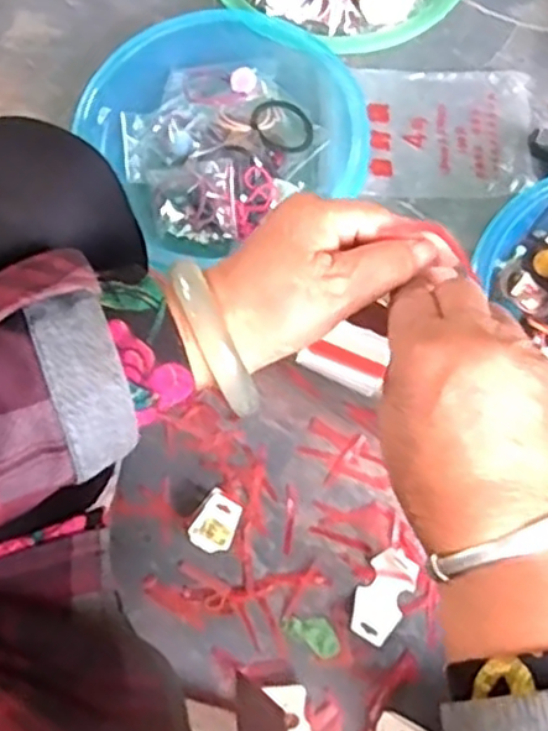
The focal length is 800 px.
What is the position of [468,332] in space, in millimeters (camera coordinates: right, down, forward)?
(74, -15, 309)

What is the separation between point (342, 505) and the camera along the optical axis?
31.03 inches

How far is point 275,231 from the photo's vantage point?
1.135 ft

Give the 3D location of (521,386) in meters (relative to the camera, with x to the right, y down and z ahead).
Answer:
(0.091, 0.006, 0.303)

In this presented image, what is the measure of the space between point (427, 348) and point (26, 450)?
0.161m

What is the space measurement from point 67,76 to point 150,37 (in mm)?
110

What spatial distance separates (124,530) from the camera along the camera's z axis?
790 mm

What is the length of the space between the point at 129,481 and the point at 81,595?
1.138 feet

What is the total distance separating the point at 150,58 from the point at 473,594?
1.594 feet

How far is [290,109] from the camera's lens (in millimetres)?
639

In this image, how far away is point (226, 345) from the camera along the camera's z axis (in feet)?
1.115

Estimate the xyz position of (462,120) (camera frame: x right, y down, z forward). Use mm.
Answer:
(163, -213, 666)

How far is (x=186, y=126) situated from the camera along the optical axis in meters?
0.625

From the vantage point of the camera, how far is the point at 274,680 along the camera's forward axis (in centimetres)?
75.8

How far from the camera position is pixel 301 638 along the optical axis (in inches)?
30.18

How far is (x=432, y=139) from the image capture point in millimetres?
665
